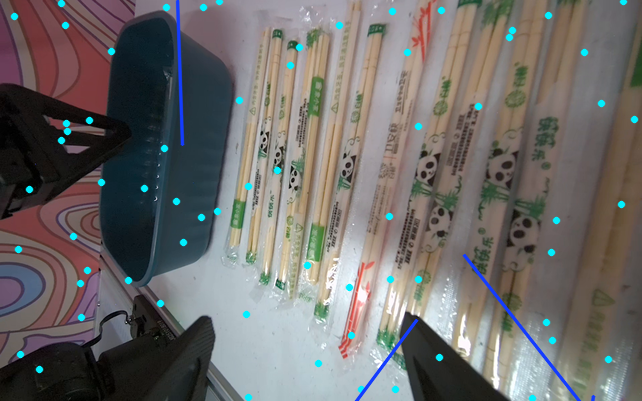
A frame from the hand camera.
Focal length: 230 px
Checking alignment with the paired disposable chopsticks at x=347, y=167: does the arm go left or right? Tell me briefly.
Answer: Going by the photo, right.
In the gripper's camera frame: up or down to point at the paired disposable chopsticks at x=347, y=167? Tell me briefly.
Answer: Up, as the camera sees it.
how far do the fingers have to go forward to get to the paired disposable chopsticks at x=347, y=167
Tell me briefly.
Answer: The paired disposable chopsticks at x=347, y=167 is 9.5 cm ahead.
